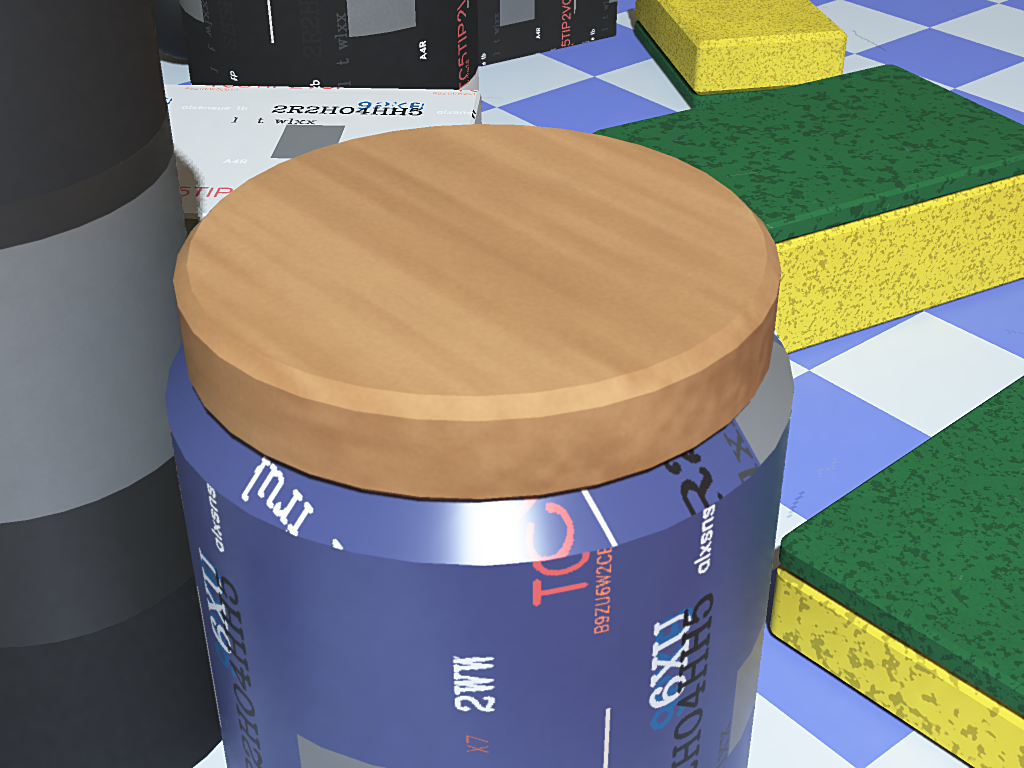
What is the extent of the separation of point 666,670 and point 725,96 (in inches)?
13.82

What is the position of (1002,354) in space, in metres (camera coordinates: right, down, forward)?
(0.127, -0.008, 0.369)

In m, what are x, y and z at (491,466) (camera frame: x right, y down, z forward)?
(-0.002, 0.009, 0.162)

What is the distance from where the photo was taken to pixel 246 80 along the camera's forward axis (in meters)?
0.40

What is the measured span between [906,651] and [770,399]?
0.284 ft

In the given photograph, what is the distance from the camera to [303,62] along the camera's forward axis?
0.39 m

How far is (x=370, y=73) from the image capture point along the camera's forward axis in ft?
1.29

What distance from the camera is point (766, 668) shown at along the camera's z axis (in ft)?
0.90

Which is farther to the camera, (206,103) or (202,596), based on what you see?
(206,103)

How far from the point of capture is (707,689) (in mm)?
195

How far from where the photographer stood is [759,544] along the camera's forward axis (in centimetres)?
19.2

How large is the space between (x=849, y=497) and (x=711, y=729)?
0.297 ft

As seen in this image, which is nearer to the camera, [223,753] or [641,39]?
[223,753]

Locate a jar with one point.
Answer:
[481, 454]

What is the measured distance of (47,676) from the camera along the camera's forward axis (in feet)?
0.75

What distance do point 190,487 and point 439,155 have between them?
64 mm

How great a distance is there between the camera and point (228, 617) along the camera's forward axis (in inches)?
7.55
